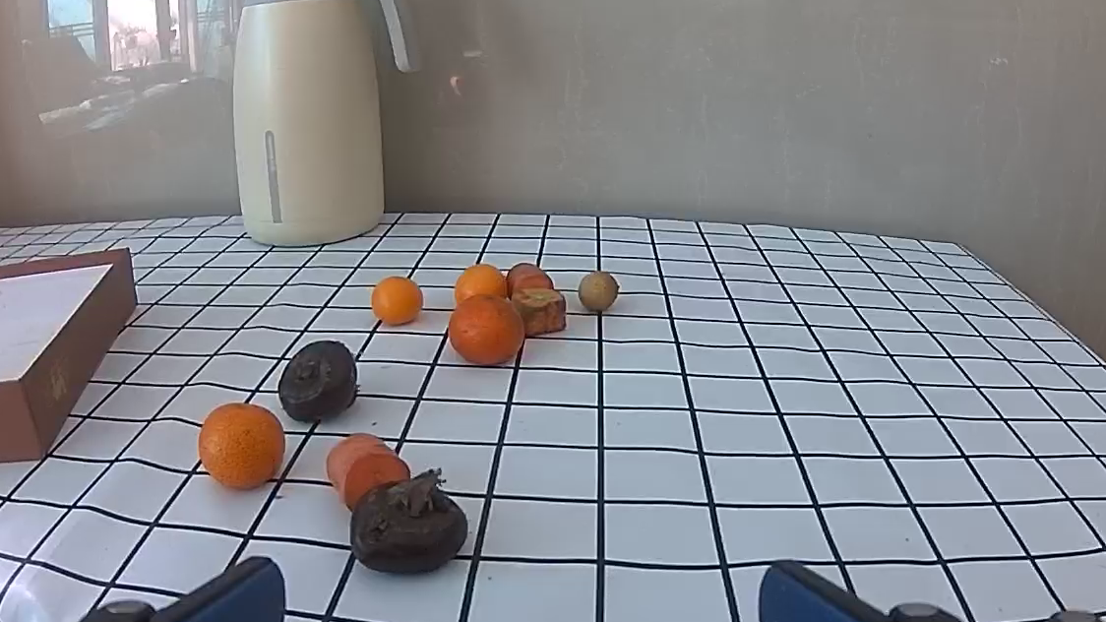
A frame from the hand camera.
Question: If a robot cleared objects in order of distance from the camera, farthest first, would the dark wrinkly fruit at [408, 529] be cleared before the cream thermos jug?
Answer: no

Question: With only the camera's flash lighting them and equally reflective surfaces, which should I tell someone will look brighter, the dark wrinkly fruit at [408, 529] or the cream thermos jug?
Answer: the dark wrinkly fruit

